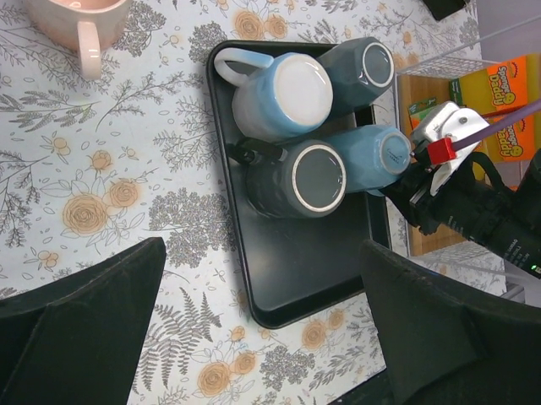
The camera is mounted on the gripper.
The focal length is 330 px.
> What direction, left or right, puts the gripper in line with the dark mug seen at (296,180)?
right
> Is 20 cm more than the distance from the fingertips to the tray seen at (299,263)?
No
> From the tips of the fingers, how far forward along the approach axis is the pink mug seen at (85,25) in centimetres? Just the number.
18.7
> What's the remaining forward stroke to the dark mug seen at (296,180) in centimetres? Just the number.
15.2
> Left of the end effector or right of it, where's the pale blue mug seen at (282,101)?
right
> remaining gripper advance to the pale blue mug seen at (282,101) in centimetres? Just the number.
20.3
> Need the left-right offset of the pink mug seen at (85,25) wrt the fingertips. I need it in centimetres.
13.8 left
